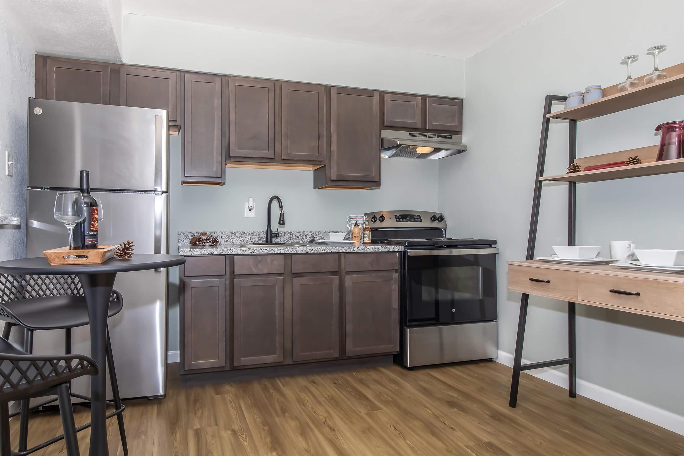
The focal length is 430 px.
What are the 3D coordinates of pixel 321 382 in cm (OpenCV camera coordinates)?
(-14, 102, 286)

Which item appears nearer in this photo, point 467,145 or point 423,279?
point 423,279

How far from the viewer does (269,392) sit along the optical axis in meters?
2.67

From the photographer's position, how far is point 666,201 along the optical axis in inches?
85.3

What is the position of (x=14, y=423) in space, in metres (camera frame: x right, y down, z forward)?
(-1.68, 1.00, 2.22)

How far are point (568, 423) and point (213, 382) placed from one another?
6.86ft

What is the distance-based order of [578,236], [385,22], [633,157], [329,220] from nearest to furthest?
[633,157], [578,236], [385,22], [329,220]

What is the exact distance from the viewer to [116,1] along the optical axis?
2.61 metres

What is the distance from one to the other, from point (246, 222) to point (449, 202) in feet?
5.92

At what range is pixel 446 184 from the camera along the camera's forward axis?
3.96 meters

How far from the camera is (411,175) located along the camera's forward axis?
13.0 feet

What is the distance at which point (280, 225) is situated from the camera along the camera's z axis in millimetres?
3465

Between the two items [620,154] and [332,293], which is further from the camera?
[332,293]

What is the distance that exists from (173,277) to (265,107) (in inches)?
57.0

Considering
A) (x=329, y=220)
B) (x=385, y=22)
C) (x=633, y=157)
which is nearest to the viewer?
(x=633, y=157)

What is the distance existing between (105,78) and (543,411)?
3353 millimetres

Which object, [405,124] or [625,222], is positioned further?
[405,124]

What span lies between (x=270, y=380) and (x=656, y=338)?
7.36 ft

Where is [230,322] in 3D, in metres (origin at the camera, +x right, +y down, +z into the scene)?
(-0.72, 0.61, 2.80)

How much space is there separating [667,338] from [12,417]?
3159 mm

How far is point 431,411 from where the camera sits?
7.80 feet

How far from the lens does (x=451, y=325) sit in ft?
10.5

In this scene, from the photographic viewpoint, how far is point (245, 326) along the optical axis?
2832 millimetres
